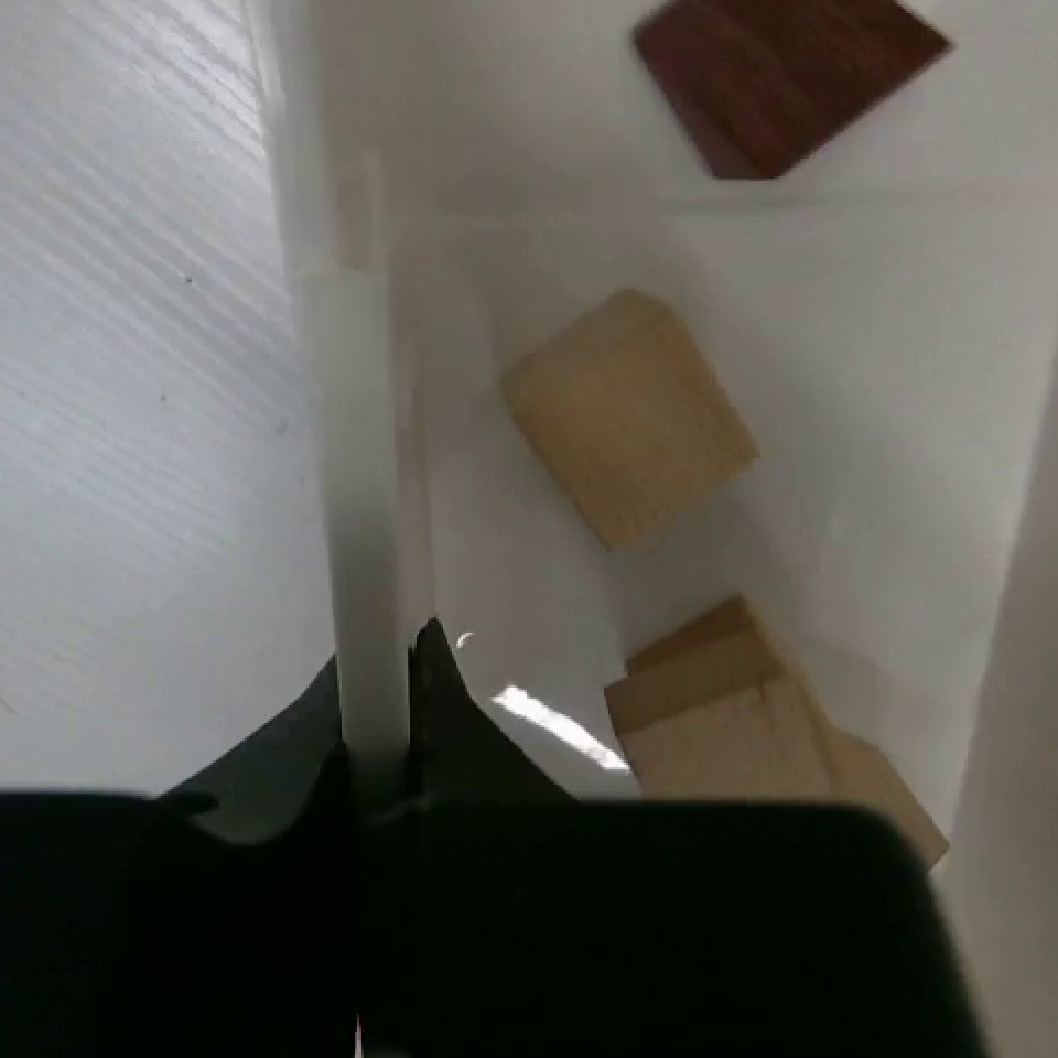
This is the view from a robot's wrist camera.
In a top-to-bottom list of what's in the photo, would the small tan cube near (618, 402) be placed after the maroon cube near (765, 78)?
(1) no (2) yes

(2)

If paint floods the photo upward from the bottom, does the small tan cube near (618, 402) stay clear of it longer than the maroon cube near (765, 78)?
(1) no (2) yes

(1)

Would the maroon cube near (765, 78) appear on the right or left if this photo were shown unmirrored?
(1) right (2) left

(1)

